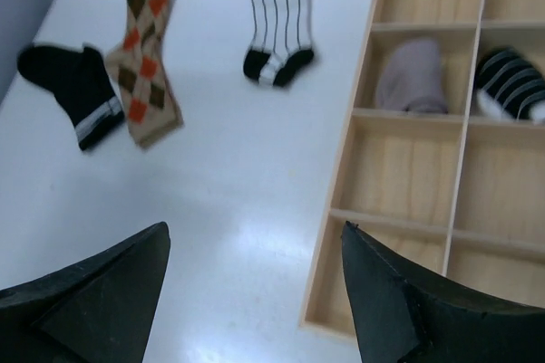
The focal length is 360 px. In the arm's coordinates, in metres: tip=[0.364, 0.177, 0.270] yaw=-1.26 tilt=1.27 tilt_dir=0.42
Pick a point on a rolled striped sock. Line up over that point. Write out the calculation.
Rolled striped sock: at (513, 82)
Going straight down, the gripper lands at: (345, 289)
Gap right in the image ≈ 0.177 m
Gap up in the image ≈ 0.176 m
Image right, in the arm's axes = (cos(yaw), sin(yaw)) = (cos(-1.26), sin(-1.26)) = (0.306, -0.952)
Image up, in the arm's axes = (-sin(yaw), cos(yaw)) = (0.952, 0.306)
Move = gap right × image right + gap up × image up = 0.177 × (0.306, -0.952) + 0.176 × (0.952, 0.306) = (0.222, -0.115) m
New position = tip + move = (0.364, 0.177) + (0.222, -0.115) = (0.586, 0.062) m
Length of the move = √(0.222² + (-0.115)²) = 0.250 m
Lined up to begin with (within 0.02 m)? 0.250 ≥ 0.02, so no
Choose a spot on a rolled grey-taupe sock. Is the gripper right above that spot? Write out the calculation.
Rolled grey-taupe sock: at (411, 75)
Going straight down, the gripper lands at: (345, 289)
Gap right in the image ≈ 0.091 m
Gap up in the image ≈ 0.202 m
Image right, in the arm's axes = (cos(yaw), sin(yaw)) = (cos(-1.26), sin(-1.26)) = (0.306, -0.952)
Image up, in the arm's axes = (-sin(yaw), cos(yaw)) = (0.952, 0.306)
Move = gap right × image right + gap up × image up = 0.091 × (0.306, -0.952) + 0.202 × (0.952, 0.306) = (0.220, -0.025) m
New position = tip + move = (0.364, 0.177) + (0.220, -0.025) = (0.584, 0.152) m
Length of the move = √(0.220² + (-0.025)²) = 0.221 m
Lined up (within 0.02 m)? 0.221 ≥ 0.02, so no
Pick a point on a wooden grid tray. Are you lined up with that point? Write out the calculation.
Wooden grid tray: at (395, 218)
Going straight down, the gripper lands at: (345, 289)
Gap right in the image ≈ 0.058 m
Gap up in the image ≈ 0.069 m
Image right, in the arm's axes = (cos(yaw), sin(yaw)) = (cos(-1.26), sin(-1.26)) = (0.306, -0.952)
Image up, in the arm's axes = (-sin(yaw), cos(yaw)) = (0.952, 0.306)
Move = gap right × image right + gap up × image up = 0.058 × (0.306, -0.952) + 0.069 × (0.952, 0.306) = (0.083, -0.034) m
New position = tip + move = (0.364, 0.177) + (0.083, -0.034) = (0.447, 0.143) m
Length of the move = √(0.083² + (-0.034)²) = 0.090 m
Lined up (within 0.02 m)? 0.090 ≥ 0.02, so no
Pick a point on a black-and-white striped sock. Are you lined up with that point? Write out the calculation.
Black-and-white striped sock: at (277, 28)
Going straight down, the gripper lands at: (345, 289)
Gap right in the image ≈ -0.063 m
Gap up in the image ≈ 0.353 m
Image right, in the arm's axes = (cos(yaw), sin(yaw)) = (cos(-1.26), sin(-1.26)) = (0.306, -0.952)
Image up, in the arm's axes = (-sin(yaw), cos(yaw)) = (0.952, 0.306)
Move = gap right × image right + gap up × image up = -0.063 × (0.306, -0.952) + 0.353 × (0.952, 0.306) = (0.317, 0.168) m
New position = tip + move = (0.364, 0.177) + (0.317, 0.168) = (0.681, 0.345) m
Length of the move = √(0.317² + 0.168²) = 0.359 m
Lined up (within 0.02 m)? 0.359 ≥ 0.02, so no
